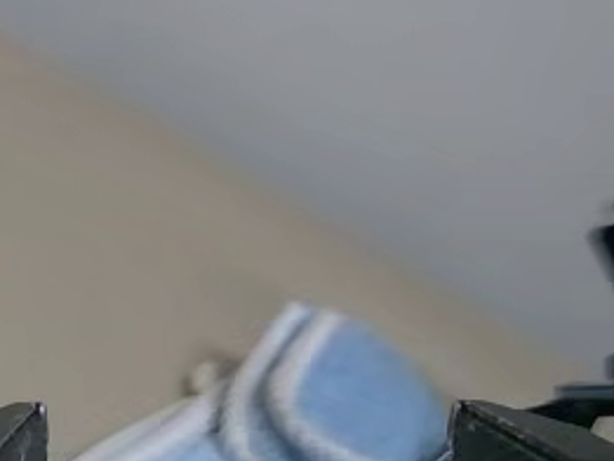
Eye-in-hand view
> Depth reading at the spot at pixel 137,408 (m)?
0.288 m
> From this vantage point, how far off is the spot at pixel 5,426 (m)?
0.088 m
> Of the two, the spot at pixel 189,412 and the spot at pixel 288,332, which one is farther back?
The spot at pixel 288,332
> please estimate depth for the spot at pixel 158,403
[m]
0.301 m
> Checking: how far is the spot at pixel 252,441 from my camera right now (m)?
0.272 m
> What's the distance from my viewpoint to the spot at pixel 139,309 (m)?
0.380 m
